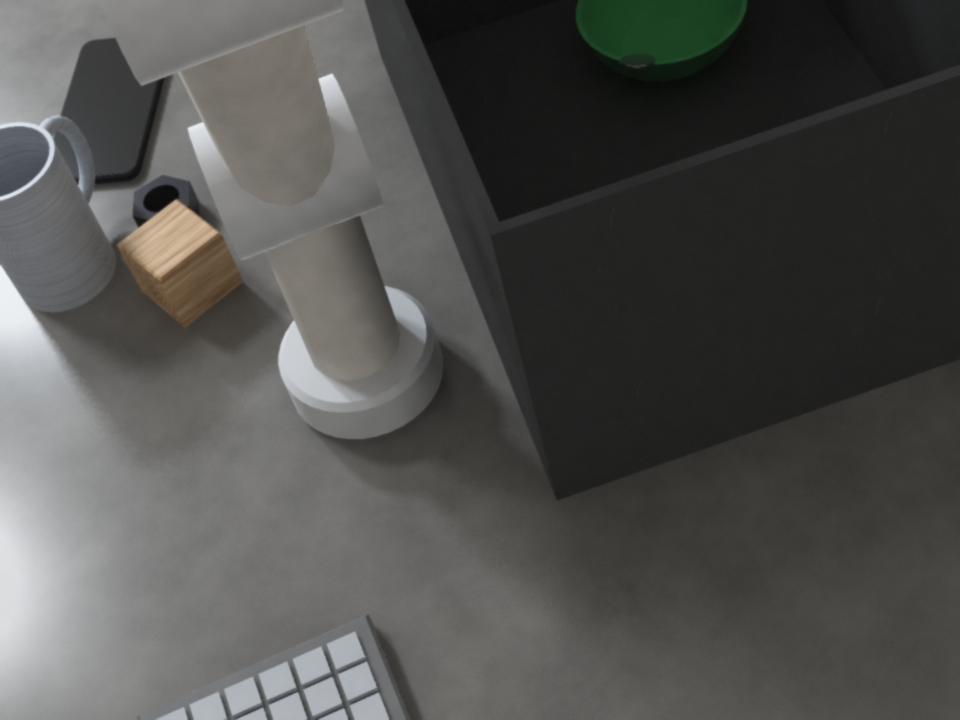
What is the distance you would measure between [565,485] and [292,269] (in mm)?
188

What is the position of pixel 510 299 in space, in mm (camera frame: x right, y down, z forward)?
(14, -28, 698)

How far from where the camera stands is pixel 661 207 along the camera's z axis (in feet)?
2.233

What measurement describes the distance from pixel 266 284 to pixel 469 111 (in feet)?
0.611

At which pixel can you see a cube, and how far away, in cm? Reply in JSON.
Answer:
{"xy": [180, 262], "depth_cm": 92.7}

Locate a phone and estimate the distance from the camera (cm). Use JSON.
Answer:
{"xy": [109, 113], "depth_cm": 108.4}

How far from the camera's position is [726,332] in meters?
0.764

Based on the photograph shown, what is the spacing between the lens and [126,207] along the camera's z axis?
3.395 feet

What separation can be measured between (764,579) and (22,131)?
527 mm

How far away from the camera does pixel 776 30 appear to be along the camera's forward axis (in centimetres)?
102.5

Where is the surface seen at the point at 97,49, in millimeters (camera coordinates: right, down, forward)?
(-285, -231, 1131)

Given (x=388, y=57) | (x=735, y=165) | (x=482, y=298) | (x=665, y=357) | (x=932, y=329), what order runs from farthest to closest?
(x=388, y=57) > (x=482, y=298) > (x=932, y=329) > (x=665, y=357) > (x=735, y=165)

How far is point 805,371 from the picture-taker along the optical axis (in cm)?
81.0

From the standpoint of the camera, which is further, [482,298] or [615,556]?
[482,298]

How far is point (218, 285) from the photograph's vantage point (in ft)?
3.144

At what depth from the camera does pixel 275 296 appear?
96.2 cm

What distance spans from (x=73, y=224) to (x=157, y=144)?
0.140m

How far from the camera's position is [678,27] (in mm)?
1038

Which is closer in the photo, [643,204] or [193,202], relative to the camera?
[643,204]
